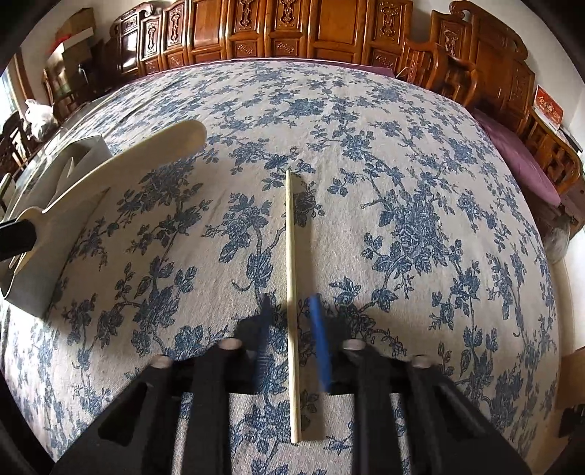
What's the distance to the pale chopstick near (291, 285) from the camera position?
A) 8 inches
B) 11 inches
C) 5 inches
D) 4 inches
C)

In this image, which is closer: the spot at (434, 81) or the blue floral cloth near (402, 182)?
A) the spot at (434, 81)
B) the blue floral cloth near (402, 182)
B)

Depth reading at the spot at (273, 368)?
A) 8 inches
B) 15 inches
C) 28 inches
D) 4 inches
D)

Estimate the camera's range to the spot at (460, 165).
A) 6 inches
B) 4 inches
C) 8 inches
C)

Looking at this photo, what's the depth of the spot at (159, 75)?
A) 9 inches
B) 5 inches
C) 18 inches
C)

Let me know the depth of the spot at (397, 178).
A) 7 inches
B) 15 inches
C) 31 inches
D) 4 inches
A)

